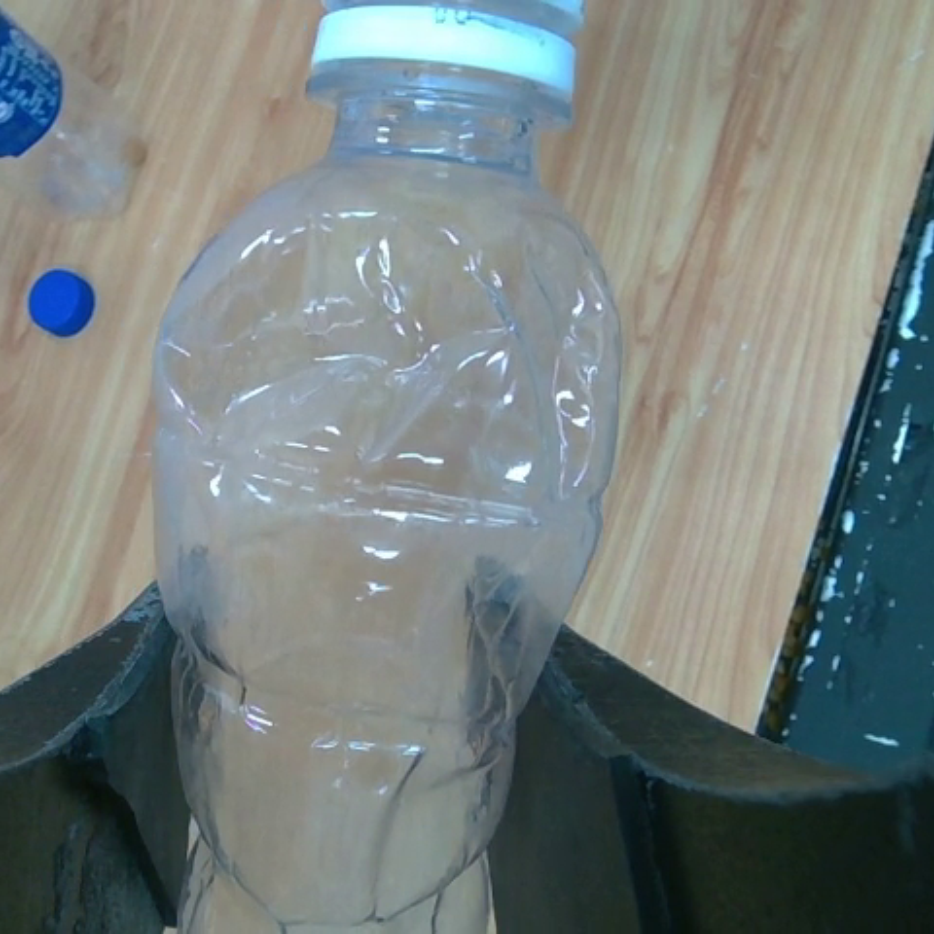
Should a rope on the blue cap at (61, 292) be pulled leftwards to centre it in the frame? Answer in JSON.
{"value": "no"}
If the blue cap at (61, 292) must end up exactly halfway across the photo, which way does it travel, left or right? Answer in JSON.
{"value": "right"}
